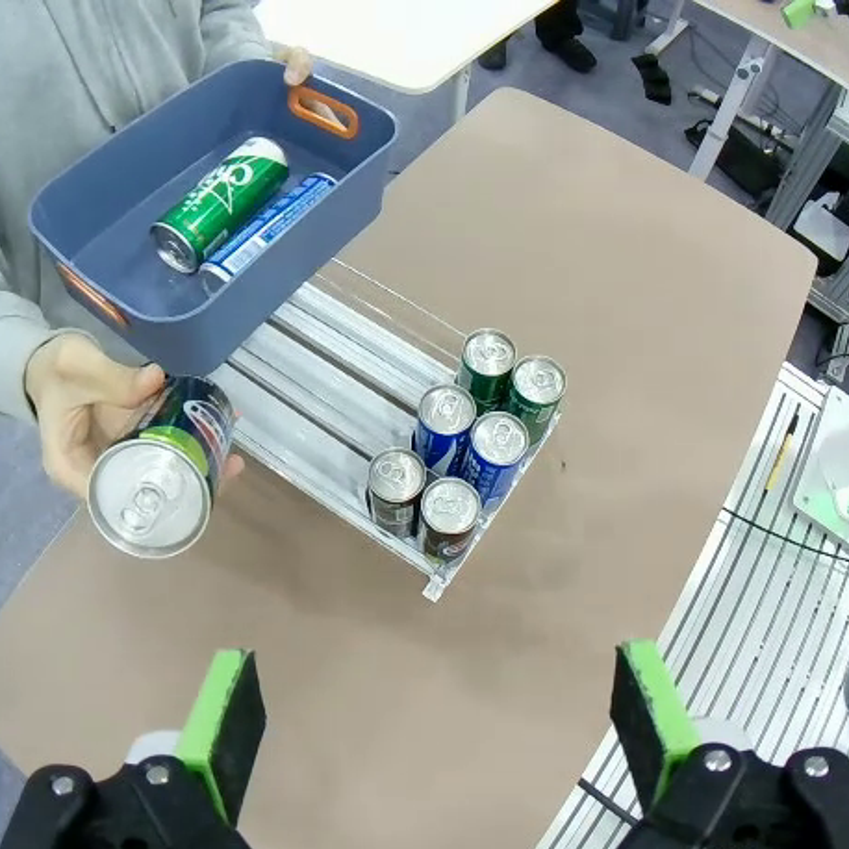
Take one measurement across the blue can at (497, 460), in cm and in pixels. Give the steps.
Actual size ≈ 4.7 cm
Opposite edges: (469, 448), (518, 470)
Size in pixels = √((518 − 469)² + (470 − 448)²) = 54 px
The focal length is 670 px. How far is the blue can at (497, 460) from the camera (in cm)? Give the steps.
Distance from the camera = focal length × actual size / size in pixels = 670 × 4.7 / 54 = 58.3 cm
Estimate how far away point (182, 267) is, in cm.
49.8
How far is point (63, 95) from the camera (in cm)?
47.8
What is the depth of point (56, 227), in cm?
46.2
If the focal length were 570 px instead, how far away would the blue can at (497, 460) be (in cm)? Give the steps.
Distance from the camera = focal length × actual size / size in pixels = 570 × 4.7 / 54 = 49.6 cm
